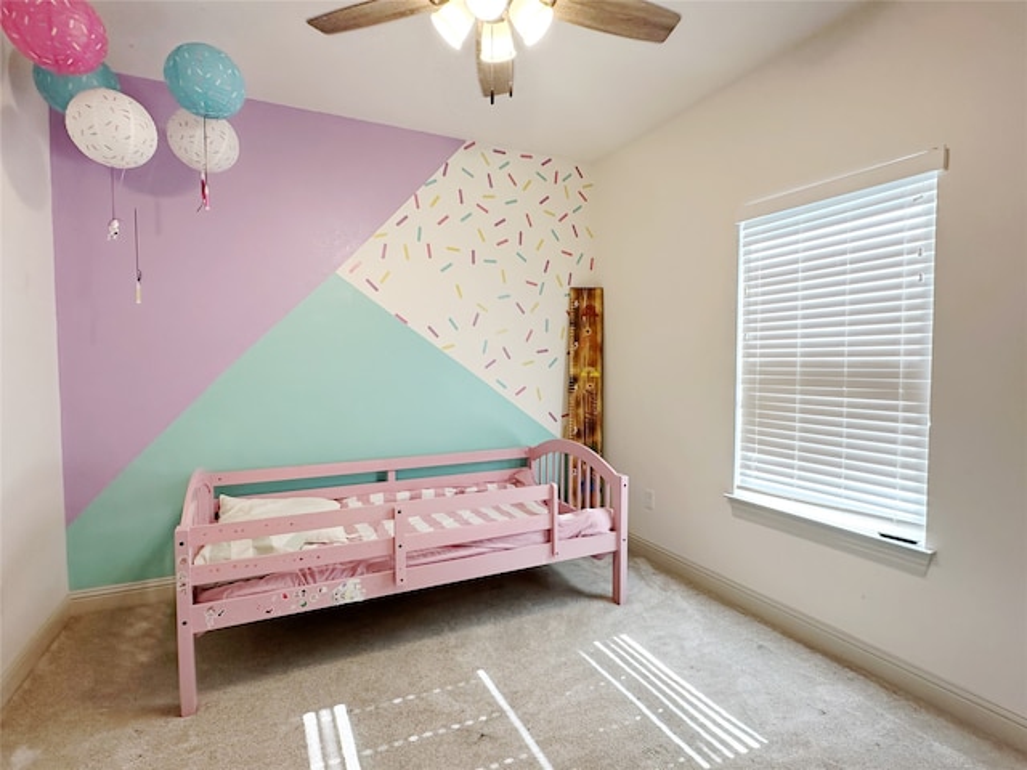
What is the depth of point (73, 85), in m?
1.977
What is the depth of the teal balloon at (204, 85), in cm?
194.7
